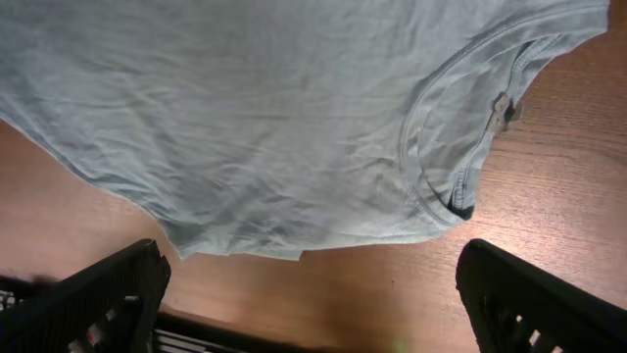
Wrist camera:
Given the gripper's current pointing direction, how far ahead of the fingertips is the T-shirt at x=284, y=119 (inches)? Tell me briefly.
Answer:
8.9 in from the fingertips.
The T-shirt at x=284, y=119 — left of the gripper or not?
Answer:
yes
